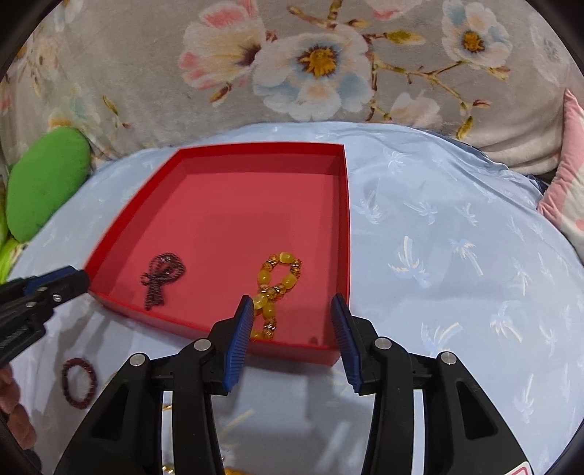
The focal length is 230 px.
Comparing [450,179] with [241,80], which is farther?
[241,80]

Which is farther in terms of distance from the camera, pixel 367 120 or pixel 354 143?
pixel 367 120

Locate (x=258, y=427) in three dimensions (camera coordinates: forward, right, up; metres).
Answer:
(0.111, -0.022, -0.118)

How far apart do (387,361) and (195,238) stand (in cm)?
22.0

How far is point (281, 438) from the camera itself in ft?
0.347

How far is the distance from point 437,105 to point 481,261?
33.4 centimetres

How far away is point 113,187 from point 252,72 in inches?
13.37

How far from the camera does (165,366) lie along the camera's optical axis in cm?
6.6

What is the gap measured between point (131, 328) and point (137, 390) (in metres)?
0.148

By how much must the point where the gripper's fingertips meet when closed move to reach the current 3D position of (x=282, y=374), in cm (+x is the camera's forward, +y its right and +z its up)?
(0.8, -0.9, -5.1)

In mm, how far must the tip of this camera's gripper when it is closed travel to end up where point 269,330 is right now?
43

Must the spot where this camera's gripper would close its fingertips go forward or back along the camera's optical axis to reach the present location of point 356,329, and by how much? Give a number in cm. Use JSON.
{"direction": "back", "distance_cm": 4.4}

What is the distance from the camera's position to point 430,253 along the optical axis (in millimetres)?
204

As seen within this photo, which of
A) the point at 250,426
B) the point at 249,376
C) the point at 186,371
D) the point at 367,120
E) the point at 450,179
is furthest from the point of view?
the point at 367,120

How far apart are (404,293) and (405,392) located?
0.139m

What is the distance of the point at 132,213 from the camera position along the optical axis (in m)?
0.217

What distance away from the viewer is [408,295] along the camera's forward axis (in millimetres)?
174

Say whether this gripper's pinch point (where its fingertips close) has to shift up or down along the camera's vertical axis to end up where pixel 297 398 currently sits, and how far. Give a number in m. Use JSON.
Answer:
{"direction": "down", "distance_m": 0.064}

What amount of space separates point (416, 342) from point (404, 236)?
11.3cm

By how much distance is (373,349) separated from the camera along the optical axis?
0.073m

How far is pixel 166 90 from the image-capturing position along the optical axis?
0.329 metres

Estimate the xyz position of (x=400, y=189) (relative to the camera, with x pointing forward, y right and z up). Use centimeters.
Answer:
(26.6, 14.1, 7.3)

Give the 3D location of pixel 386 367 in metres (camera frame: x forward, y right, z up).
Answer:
(0.063, 0.031, -0.041)

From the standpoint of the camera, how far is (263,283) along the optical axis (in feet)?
0.607

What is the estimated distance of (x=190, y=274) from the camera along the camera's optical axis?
0.654 ft

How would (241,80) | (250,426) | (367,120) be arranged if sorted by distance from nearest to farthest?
(250,426)
(241,80)
(367,120)

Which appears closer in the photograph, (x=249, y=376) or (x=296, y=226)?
(x=249, y=376)
